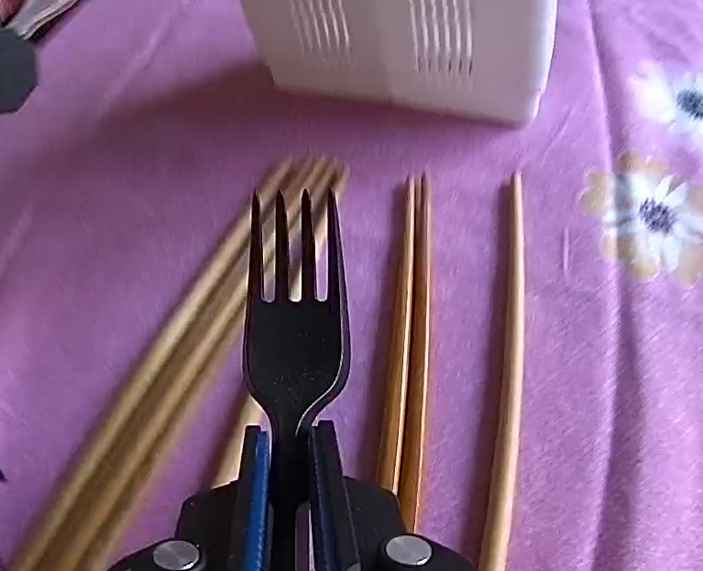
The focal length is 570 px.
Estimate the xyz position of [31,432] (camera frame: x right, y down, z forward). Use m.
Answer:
(-0.124, 0.057, 0.190)

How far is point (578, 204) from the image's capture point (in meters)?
0.21

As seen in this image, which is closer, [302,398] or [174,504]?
[302,398]

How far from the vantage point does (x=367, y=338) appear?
0.19m

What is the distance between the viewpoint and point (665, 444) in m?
0.16

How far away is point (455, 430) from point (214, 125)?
18.7 cm

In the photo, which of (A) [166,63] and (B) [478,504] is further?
(A) [166,63]

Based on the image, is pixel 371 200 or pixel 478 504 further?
pixel 371 200

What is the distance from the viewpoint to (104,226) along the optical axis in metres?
0.24

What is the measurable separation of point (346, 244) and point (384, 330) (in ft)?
0.13

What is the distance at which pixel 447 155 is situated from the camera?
235mm

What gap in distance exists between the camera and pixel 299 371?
13.4cm

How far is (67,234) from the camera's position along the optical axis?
24.5 cm

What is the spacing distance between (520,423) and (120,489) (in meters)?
0.14

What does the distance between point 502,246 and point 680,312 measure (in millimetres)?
73

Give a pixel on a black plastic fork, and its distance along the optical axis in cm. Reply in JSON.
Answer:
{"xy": [294, 329], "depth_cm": 14.1}

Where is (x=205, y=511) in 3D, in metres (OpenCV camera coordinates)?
(-0.025, 0.040, 0.091)

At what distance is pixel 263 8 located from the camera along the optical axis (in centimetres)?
23.1
